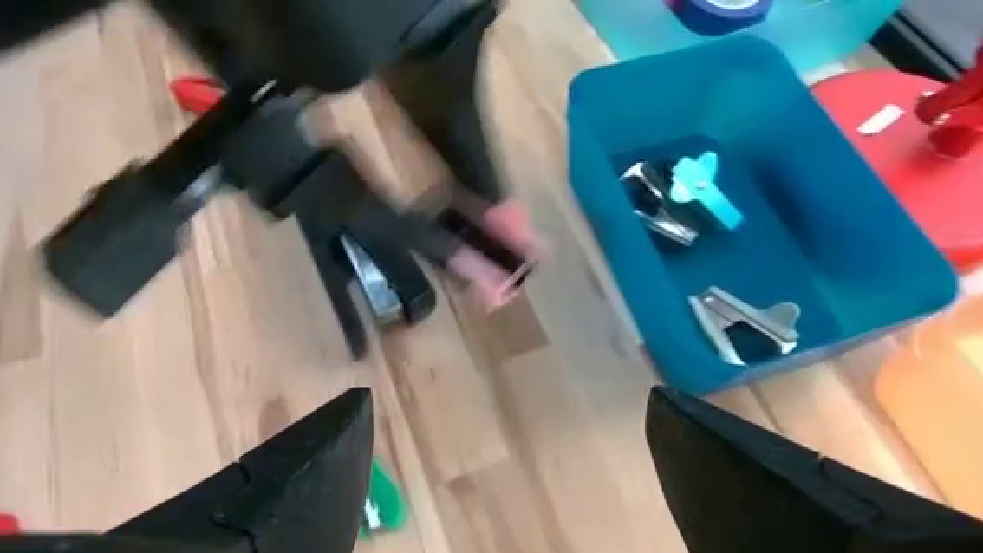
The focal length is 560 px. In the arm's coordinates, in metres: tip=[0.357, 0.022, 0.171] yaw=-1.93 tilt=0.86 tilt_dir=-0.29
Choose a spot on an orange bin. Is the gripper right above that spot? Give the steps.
Orange bin: at (943, 382)
Where the gripper would land: (521, 535)
Offset right in the picture ≈ 0.205 m
Offset up in the picture ≈ 0.064 m
Picture right, in the arm's axes = (cos(yaw), sin(yaw)) = (cos(-1.93), sin(-1.93)) = (-0.352, -0.936)
Picture up, in the arm's axes = (-sin(yaw), cos(yaw)) = (0.936, -0.352)
Move = offset right × picture right + offset up × picture up = 0.205 × (-0.352, -0.936) + 0.064 × (0.936, -0.352) = (-0.012, -0.214) m
New position = tip + move = (0.357, 0.022) + (-0.012, -0.214) = (0.345, -0.192) m
Length of the move = √((-0.012)² + (-0.214)²) = 0.214 m
Lined up (within 0.02 m)? 0.214 ≥ 0.02, so no
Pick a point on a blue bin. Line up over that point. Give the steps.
Blue bin: at (827, 250)
Where the gripper would land: (521, 535)
Offset right in the picture ≈ 0.178 m
Offset up in the picture ≈ 0.147 m
Picture right, in the arm's axes = (cos(yaw), sin(yaw)) = (cos(-1.93), sin(-1.93)) = (-0.352, -0.936)
Picture up, in the arm's axes = (-sin(yaw), cos(yaw)) = (0.936, -0.352)
Move = offset right × picture right + offset up × picture up = 0.178 × (-0.352, -0.936) + 0.147 × (0.936, -0.352) = (0.075, -0.218) m
New position = tip + move = (0.357, 0.022) + (0.075, -0.218) = (0.432, -0.196) m
Length of the move = √(0.075² + (-0.218)²) = 0.231 m
Lined up to begin with (within 0.02 m)? 0.231 ≥ 0.02, so no
